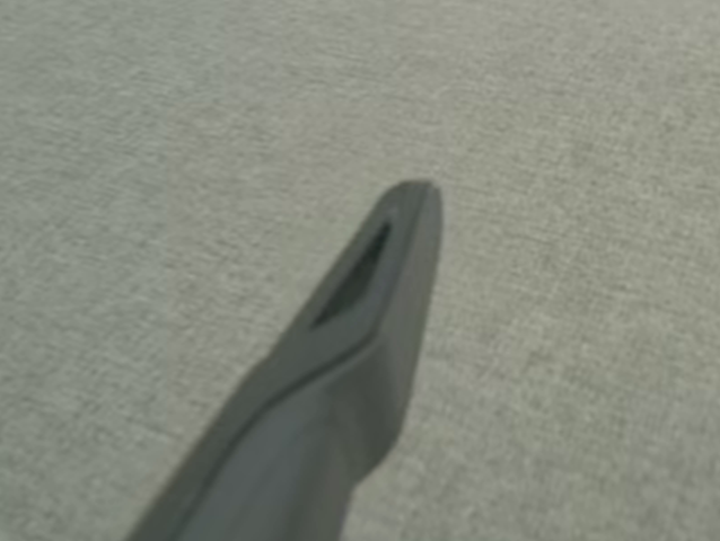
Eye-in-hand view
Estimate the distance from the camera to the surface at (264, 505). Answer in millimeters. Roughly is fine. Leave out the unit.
74
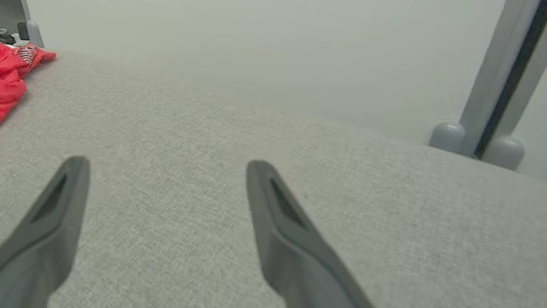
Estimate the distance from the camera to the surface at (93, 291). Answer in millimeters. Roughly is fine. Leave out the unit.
213
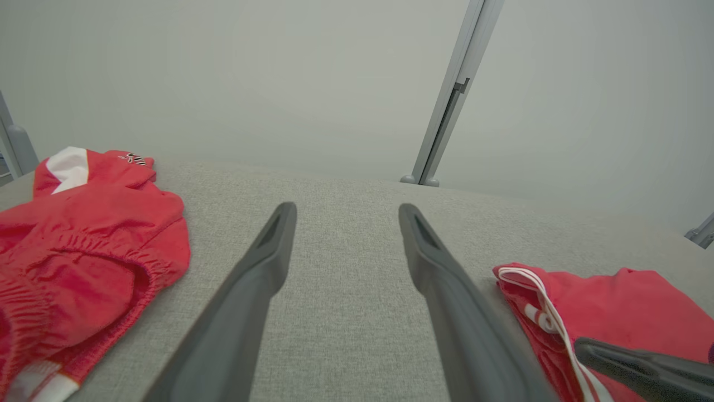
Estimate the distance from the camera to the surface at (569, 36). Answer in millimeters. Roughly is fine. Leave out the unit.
574
